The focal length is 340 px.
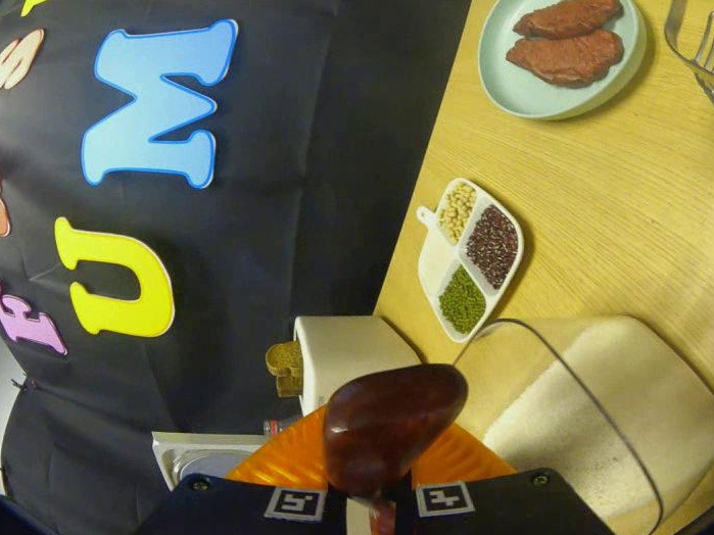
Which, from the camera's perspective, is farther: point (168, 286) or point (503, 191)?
point (168, 286)

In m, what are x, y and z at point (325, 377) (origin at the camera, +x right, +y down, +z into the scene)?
(-0.038, 0.147, 0.368)

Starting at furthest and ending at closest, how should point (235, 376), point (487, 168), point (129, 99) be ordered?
point (235, 376) → point (129, 99) → point (487, 168)

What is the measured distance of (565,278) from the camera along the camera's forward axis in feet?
0.698

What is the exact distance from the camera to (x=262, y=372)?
2.529 feet

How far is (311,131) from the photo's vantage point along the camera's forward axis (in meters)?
0.490

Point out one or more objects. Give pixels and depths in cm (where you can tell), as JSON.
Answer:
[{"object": "dark wooden spoon", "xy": [389, 420], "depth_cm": 6.7}, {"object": "pale plate", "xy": [517, 86], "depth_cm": 23.6}, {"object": "white toaster", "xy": [348, 351], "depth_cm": 39.1}, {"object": "wooden table", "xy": [650, 203]}]

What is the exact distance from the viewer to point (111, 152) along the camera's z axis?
1.476 ft

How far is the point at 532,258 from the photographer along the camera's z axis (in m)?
0.250

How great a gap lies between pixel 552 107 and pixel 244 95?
45.0 cm

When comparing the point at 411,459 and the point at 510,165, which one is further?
the point at 510,165

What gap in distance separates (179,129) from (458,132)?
1.471 ft

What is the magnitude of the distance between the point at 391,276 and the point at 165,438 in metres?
0.478

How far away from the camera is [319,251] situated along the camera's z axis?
2.015ft

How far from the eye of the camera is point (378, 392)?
7.2 cm

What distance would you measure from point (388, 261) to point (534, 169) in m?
0.413

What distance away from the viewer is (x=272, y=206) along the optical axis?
557 mm

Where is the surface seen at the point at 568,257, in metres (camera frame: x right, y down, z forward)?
(0.159, -0.007, 0.211)
